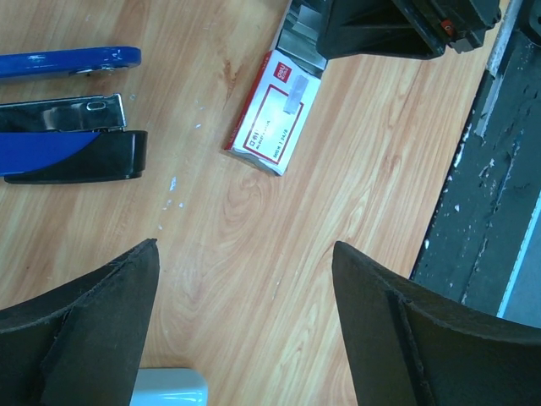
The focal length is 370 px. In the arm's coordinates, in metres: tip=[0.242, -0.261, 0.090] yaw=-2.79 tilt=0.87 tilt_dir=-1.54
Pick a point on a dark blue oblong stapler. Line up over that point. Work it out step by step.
Dark blue oblong stapler: at (48, 141)
Spot straight below the gripper: (198, 223)
Offset right in the picture ~ -0.078 m
Offset up in the picture ~ 0.045 m
Picture right, in the arm's axes = (cos(yaw), sin(yaw)) = (cos(-2.79), sin(-2.79)) = (-0.939, -0.344)
Picture up, in the arm's axes = (-sin(yaw), cos(yaw)) = (0.344, -0.939)
Move = offset right * picture right + offset up * picture up = -0.078 * (-0.939, -0.344) + 0.045 * (0.344, -0.939) = (0.089, -0.015) m
New position = tip + move = (0.242, -0.261) + (0.089, -0.015) = (0.331, -0.276) m
Distance to move = sqrt(0.089**2 + (-0.015)**2) = 0.090 m
Lined up to begin with (within 0.02 m)? 0.090 >= 0.02, so no
